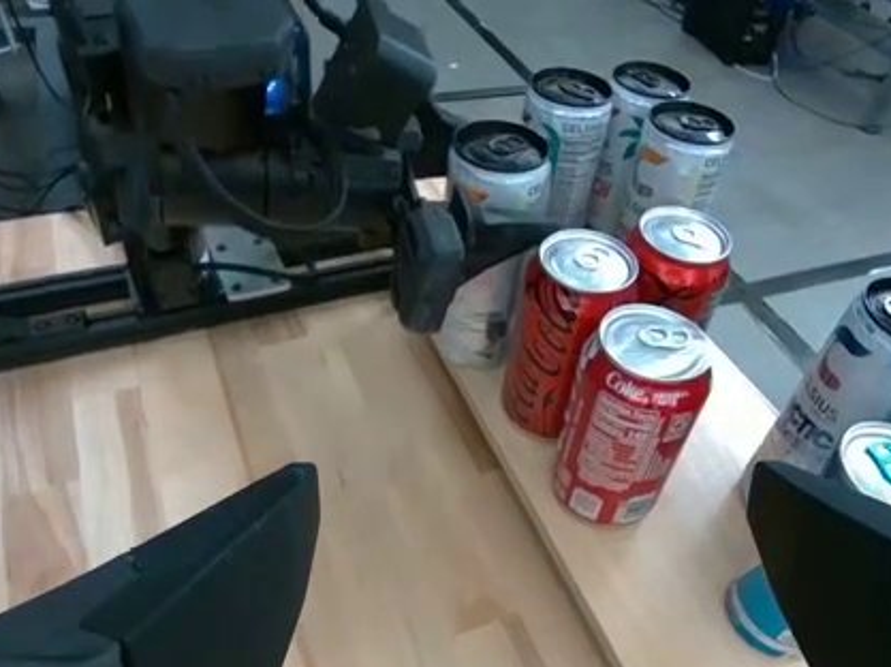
Input: wrist camera vertical offset from the gripper's centerline to the canned beverage at (648, 84)
Report lengths in metres. Answer in a sentence.
Output: On the wrist cam picture, the canned beverage at (648, 84) is away from where the fingers aim, vertically, by 0.077 m up.
Input: Must the jaws be moved left so they line up with the canned beverage at (648, 84)? True or false?
Output: False
Input: What's the left-right separation from the fingertips to the red can at (644, 385) (metres)? Answer in a sentence.
Output: The TCP must translate sideways to align with the red can at (644, 385), by 0.063 m to the right.
Input: How much farther forward along the approach axis is the canned beverage at (648, 84) than the fingertips (metres)? Answer in a sentence.
Output: To be level with the canned beverage at (648, 84), the gripper must still advance 0.412 m.
